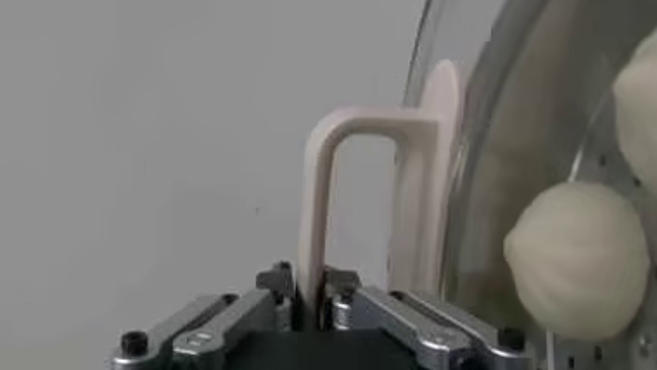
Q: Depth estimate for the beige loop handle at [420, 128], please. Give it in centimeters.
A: ~22.1cm.
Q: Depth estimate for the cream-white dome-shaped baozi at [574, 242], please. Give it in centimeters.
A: ~26.4cm.
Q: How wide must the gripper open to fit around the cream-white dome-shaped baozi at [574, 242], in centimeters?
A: ~6.0cm.
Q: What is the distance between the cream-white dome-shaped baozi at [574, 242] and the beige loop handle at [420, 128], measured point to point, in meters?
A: ~0.108m.
